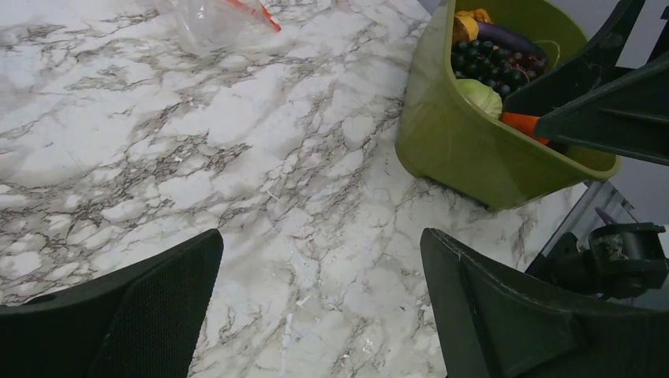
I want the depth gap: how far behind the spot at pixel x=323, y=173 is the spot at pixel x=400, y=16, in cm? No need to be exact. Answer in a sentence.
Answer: From the viewpoint, the spot at pixel x=400, y=16 is farther than the spot at pixel x=323, y=173 by approximately 24 centimetres.
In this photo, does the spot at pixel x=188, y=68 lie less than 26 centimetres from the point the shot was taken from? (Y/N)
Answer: N
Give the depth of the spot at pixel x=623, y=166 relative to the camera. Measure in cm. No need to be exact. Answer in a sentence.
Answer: The picture puts the spot at pixel x=623, y=166 at a depth of 67 centimetres.
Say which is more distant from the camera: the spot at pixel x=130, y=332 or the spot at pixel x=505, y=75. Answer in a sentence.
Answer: Of the spot at pixel x=130, y=332 and the spot at pixel x=505, y=75, the more distant from the viewpoint is the spot at pixel x=505, y=75.
